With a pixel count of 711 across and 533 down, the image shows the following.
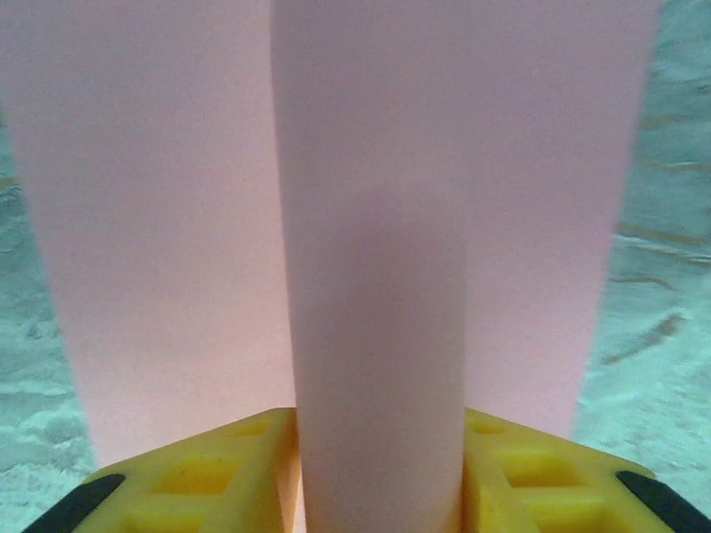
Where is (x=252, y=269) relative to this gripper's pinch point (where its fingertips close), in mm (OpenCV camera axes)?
(-26, -35, 7)

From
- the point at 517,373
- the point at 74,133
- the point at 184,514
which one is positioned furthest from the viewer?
the point at 517,373

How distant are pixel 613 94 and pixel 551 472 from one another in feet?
0.28

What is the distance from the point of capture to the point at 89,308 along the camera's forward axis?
0.10m

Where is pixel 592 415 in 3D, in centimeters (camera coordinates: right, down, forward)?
(6.3, 4.1, 11.8)

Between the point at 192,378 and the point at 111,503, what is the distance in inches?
1.87

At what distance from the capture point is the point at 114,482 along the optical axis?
0.204ft

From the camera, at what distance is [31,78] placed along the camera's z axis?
8.7 centimetres

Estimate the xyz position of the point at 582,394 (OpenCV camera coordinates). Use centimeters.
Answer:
(6.0, 3.4, 11.6)

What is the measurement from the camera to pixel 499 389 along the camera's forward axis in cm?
11.3

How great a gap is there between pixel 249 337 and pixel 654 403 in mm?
111

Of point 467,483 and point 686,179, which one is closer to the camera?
point 467,483

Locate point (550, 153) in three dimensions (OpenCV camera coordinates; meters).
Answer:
(0.044, -0.027, 0.101)

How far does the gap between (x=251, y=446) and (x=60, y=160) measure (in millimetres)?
72

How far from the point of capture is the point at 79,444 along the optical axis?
4.13 inches

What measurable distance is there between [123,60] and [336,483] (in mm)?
90

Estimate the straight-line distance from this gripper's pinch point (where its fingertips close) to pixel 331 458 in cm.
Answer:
3.3

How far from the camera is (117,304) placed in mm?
99

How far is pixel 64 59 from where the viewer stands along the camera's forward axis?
0.285ft

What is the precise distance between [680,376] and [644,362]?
1.2 centimetres

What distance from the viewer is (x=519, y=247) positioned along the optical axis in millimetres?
105

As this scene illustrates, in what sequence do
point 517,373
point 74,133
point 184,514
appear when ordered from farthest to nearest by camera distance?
point 517,373, point 74,133, point 184,514

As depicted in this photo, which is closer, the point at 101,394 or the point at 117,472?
the point at 117,472

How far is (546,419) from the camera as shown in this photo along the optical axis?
0.12m

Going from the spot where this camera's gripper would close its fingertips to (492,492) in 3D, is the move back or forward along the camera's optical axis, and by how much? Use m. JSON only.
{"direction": "back", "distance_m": 0.034}

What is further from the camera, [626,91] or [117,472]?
[626,91]

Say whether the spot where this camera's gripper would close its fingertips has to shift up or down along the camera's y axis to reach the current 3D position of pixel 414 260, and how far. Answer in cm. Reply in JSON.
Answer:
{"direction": "up", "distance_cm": 3.6}
